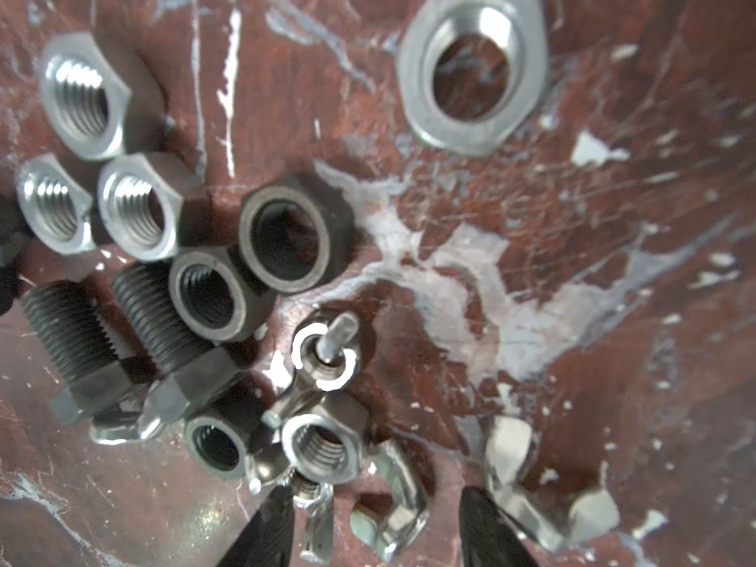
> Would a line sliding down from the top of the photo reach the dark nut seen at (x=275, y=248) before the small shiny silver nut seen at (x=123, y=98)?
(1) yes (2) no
2
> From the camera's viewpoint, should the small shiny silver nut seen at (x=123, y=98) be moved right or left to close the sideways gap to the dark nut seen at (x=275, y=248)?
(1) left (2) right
2
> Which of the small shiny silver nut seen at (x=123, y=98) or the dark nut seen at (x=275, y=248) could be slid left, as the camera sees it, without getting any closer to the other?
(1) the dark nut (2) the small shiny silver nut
2
